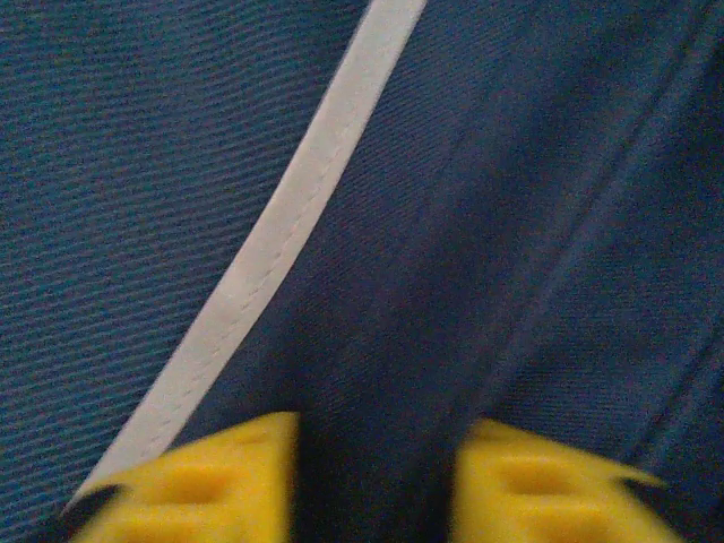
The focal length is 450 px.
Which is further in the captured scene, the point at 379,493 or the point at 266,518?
the point at 379,493

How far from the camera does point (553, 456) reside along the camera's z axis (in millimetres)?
71

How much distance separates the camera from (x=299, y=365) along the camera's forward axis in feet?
0.32

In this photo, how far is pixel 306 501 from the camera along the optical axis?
96mm

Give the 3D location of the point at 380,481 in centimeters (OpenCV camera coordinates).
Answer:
(0.4, 4.5, 9.4)

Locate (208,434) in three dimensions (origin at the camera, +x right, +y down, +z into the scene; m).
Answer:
(-0.031, 0.033, 0.089)

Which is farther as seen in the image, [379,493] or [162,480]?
[379,493]

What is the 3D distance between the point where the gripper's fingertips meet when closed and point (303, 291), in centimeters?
3.4

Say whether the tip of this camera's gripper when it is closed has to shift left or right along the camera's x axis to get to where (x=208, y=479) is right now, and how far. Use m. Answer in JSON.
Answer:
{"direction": "left", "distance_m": 0.027}

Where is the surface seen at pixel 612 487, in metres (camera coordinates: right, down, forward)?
(0.035, 0.030, 0.062)

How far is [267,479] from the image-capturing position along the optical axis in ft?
0.23

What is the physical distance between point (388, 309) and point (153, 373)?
0.164 feet

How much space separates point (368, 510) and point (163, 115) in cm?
9.5

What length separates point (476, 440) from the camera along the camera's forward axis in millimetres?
78

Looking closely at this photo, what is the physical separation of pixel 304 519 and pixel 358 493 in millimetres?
13

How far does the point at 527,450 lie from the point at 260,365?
0.178ft

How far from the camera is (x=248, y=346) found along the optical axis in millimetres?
93

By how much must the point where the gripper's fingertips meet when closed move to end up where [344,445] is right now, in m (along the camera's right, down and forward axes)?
(-0.006, 0.003, 0.004)

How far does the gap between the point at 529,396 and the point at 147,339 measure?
3.42 inches

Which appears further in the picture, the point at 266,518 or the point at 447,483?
the point at 447,483

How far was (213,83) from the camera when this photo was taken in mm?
97

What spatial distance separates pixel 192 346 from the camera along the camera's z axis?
90 mm

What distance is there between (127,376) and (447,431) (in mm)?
67

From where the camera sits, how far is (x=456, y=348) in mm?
97
